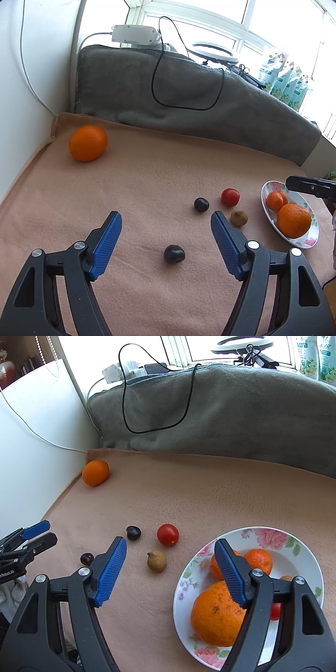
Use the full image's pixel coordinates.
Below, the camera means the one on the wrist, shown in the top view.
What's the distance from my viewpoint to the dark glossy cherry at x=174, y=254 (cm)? Estimated at 16 cm.
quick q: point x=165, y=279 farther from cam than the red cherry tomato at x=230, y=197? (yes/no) No.
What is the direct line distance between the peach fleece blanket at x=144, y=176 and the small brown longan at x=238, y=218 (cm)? Roughly 17 cm.
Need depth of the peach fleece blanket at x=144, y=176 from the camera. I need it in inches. Looks like 11 in.
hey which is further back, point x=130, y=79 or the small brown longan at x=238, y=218 Point x=130, y=79 is deeper.
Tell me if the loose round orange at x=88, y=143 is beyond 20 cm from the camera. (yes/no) Yes.
